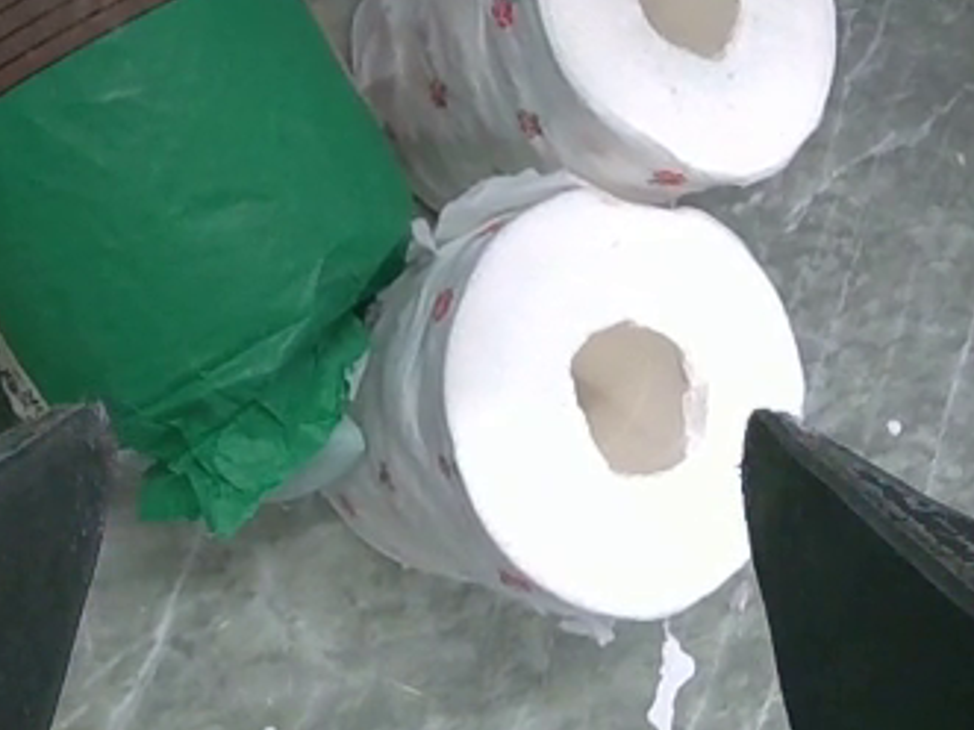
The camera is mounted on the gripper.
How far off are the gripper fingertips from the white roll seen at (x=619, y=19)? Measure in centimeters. 18.1
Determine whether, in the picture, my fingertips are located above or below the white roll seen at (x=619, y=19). below
